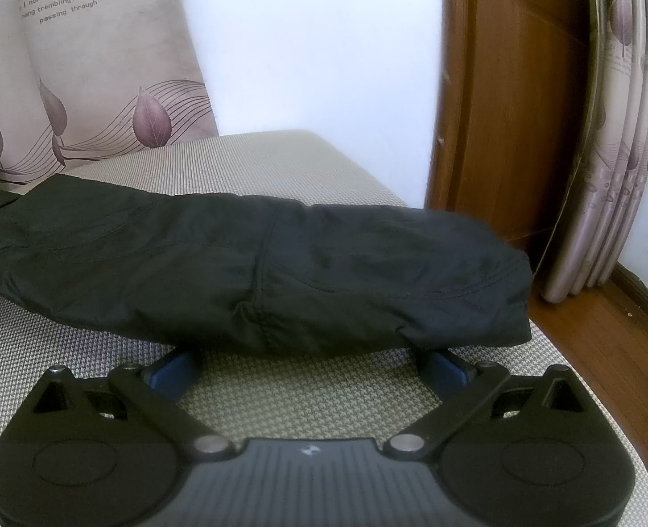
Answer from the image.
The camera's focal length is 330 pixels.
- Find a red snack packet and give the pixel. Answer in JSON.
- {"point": null}
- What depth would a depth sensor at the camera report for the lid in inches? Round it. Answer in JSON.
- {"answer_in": null}
